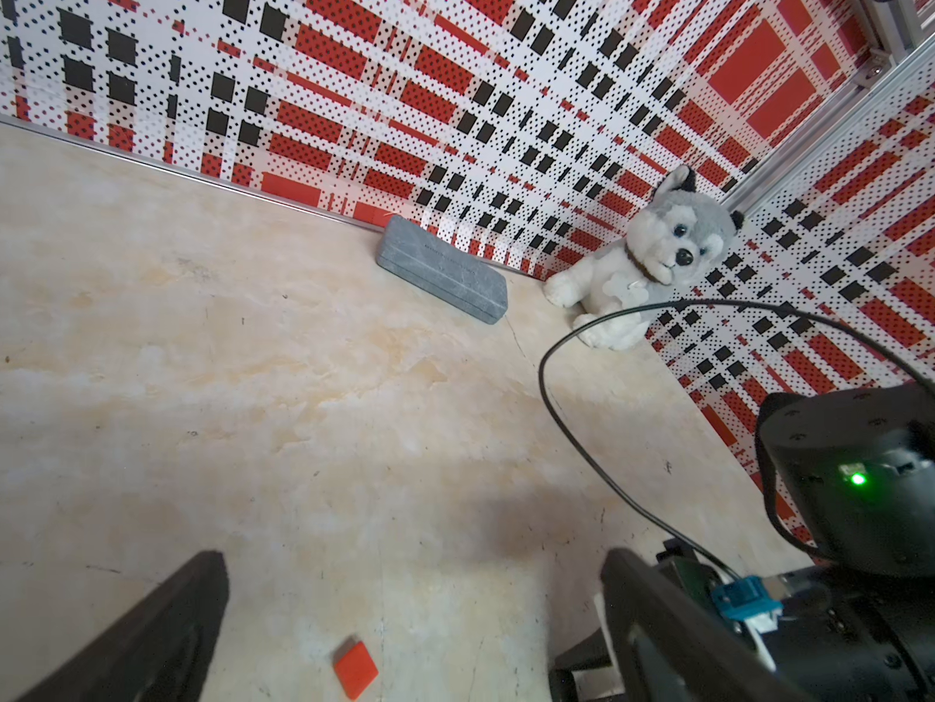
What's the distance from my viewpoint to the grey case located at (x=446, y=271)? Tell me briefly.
Close to 0.439 m.
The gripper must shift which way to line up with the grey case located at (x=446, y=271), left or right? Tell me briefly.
Looks like right.
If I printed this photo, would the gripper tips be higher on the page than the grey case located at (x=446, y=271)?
No.
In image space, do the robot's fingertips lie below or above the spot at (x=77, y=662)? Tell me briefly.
In the picture, the robot's fingertips are above the spot at (x=77, y=662).
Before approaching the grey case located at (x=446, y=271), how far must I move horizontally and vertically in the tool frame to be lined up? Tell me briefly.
Shift 0.039 m right and 0.040 m down.
